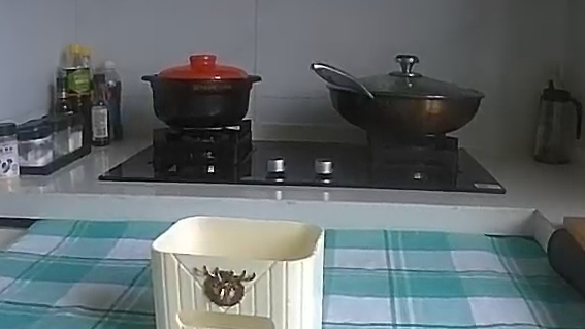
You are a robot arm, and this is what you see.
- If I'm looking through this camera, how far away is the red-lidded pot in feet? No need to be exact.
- 4ft
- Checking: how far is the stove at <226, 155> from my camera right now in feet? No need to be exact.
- 4ft
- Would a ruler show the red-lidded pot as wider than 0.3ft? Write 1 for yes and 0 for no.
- 1
